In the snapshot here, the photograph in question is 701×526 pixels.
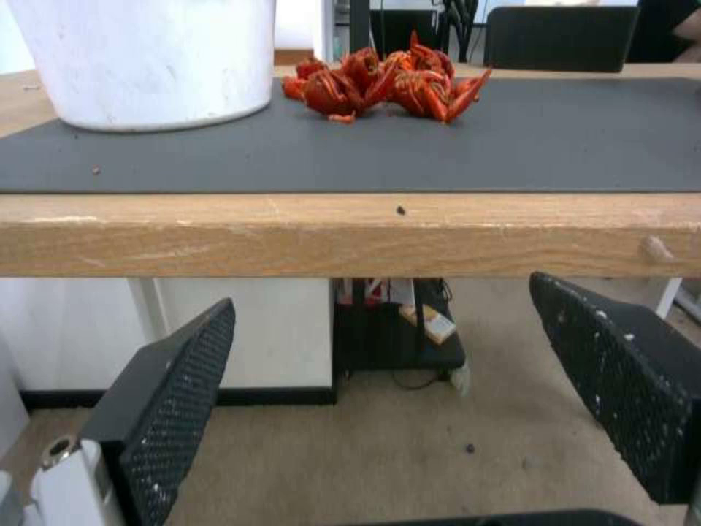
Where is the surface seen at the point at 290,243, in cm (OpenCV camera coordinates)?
(-2.6, -0.8, 16.0)

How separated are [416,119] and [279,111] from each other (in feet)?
0.41

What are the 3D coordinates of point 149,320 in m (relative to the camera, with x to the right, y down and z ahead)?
(-0.499, 0.101, 0.894)

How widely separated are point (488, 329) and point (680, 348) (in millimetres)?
1372

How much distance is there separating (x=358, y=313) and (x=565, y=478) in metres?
0.70

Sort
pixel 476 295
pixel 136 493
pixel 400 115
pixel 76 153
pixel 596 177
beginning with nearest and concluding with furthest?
pixel 136 493 < pixel 596 177 < pixel 76 153 < pixel 400 115 < pixel 476 295

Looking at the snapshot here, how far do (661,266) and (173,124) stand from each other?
309 mm

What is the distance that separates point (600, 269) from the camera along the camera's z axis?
160mm

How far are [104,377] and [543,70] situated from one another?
1303mm

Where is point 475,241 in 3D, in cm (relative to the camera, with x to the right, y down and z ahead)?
(5.6, -0.8, 15.8)

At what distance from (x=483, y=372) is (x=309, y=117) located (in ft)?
3.52

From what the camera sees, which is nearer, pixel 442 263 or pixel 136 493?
pixel 136 493

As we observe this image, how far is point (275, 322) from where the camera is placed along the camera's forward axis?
39.66 inches

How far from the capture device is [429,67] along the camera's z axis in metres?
0.34

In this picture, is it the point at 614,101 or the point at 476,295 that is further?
the point at 476,295

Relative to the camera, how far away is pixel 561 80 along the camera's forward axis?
50.4 centimetres

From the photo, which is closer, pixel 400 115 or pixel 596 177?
pixel 596 177

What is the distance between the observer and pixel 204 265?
0.16 metres

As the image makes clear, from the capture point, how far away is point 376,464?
0.95m

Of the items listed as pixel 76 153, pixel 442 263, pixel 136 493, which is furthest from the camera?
pixel 76 153

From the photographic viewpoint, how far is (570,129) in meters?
0.28

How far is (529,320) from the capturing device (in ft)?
4.62

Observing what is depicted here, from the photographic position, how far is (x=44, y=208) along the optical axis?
0.554ft
